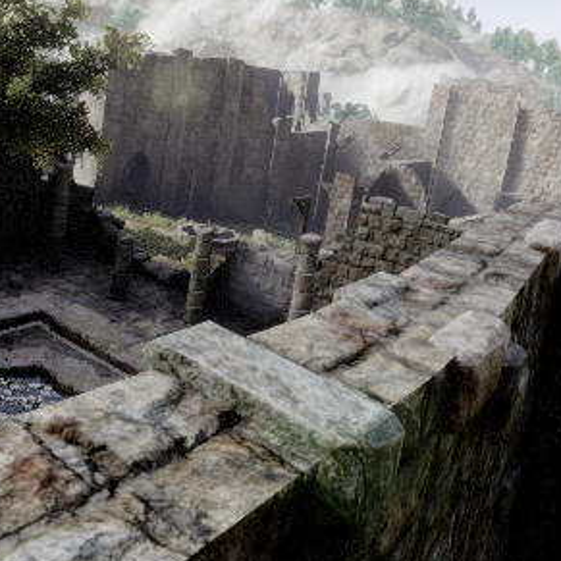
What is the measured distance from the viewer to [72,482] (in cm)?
143

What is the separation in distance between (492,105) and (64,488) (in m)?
49.2

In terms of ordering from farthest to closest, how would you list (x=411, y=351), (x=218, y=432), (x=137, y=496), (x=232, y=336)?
(x=411, y=351)
(x=232, y=336)
(x=218, y=432)
(x=137, y=496)

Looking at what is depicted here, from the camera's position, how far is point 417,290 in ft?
11.8

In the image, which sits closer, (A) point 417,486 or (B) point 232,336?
(B) point 232,336

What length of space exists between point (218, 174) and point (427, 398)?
151 feet

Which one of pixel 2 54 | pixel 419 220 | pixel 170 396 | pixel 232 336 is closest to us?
pixel 170 396

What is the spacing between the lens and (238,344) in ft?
7.30

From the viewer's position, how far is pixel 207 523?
1.42m

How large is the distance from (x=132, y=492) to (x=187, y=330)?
83 centimetres

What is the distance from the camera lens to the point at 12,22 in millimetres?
20114

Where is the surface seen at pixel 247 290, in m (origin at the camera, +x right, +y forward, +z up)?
(-1.17, 21.06, -0.22)

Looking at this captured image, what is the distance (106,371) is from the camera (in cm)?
1694

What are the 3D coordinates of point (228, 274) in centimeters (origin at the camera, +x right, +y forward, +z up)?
(-185, 2137, 29)

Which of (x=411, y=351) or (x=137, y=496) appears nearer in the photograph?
(x=137, y=496)

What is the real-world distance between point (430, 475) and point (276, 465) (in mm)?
1506

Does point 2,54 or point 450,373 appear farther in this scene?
point 2,54

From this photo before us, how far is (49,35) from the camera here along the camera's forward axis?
77.1ft

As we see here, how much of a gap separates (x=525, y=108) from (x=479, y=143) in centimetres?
397

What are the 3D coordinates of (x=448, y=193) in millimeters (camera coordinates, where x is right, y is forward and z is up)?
(12818, 48995, 6989)

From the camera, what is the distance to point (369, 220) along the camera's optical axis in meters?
18.4

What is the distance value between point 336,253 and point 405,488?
16.8 m

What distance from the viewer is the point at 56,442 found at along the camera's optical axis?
5.08 feet
